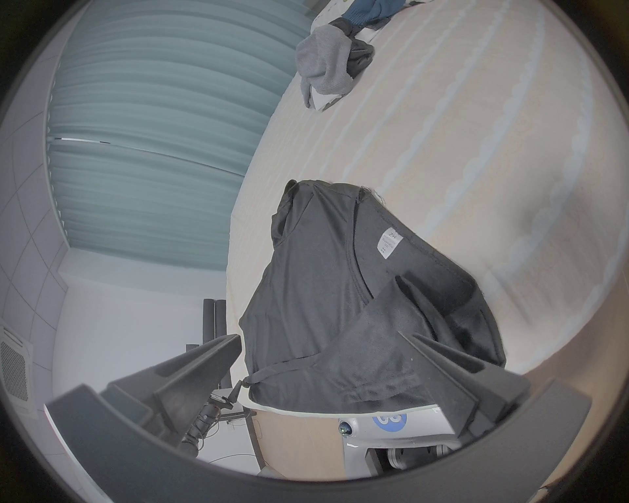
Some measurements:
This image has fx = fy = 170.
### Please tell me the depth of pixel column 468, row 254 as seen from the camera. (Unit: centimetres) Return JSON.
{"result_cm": 11.0}

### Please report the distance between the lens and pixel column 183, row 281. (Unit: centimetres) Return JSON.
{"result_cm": 203.7}

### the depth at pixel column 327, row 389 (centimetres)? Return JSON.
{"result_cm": 20.1}

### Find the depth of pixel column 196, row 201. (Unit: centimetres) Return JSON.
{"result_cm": 153.6}

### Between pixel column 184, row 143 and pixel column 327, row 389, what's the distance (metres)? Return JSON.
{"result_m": 1.804}

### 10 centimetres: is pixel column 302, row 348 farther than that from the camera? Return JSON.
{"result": true}

